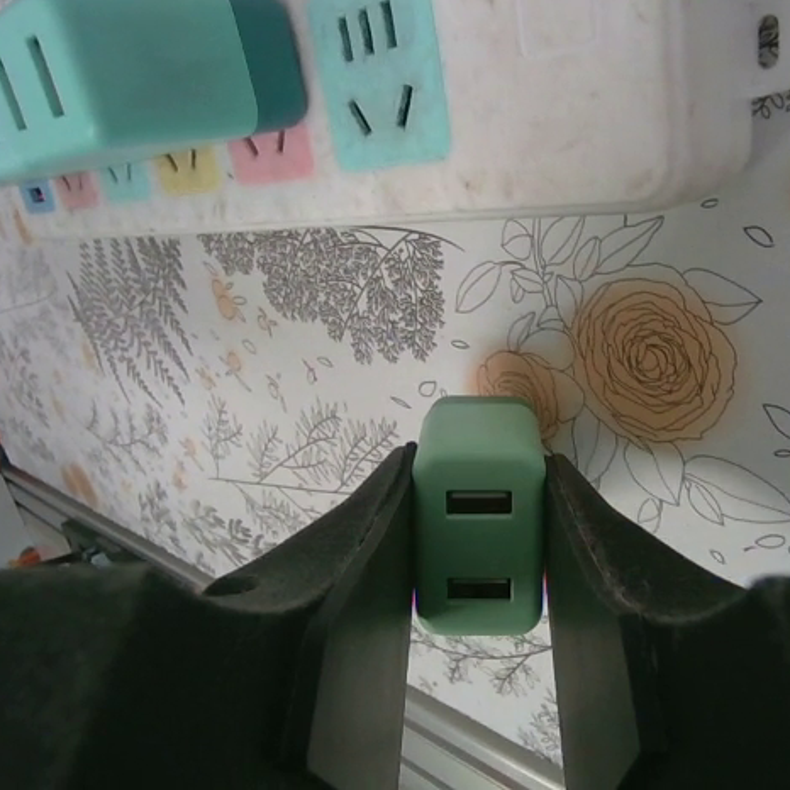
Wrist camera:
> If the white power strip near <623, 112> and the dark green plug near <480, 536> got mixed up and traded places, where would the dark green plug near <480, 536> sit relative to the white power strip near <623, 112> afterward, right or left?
Right.
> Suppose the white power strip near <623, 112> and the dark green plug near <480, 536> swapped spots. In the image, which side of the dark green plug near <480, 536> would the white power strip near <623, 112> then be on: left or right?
Left.
